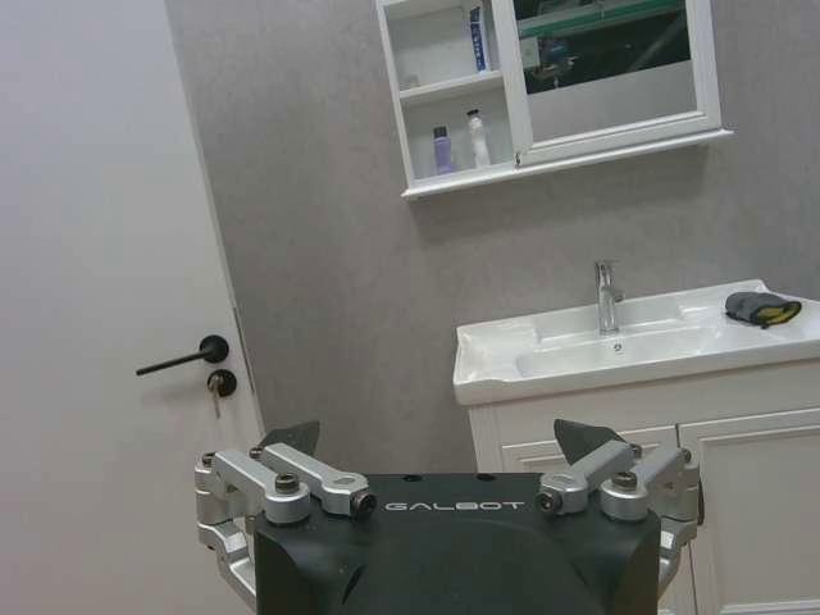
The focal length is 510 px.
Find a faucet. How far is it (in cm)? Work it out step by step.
Location: (610, 295)
Edges: (608, 260), (612, 333)
Size in the image = √((612 - 608)² + (333 - 260)²) = 73 px
Physical size ≈ 18.8 cm
Depth = focal length × physical size / size in the image = 510 × 18.8 / 73 = 131.3 cm
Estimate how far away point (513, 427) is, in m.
0.962
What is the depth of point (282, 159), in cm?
138.9
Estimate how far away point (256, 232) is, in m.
1.429
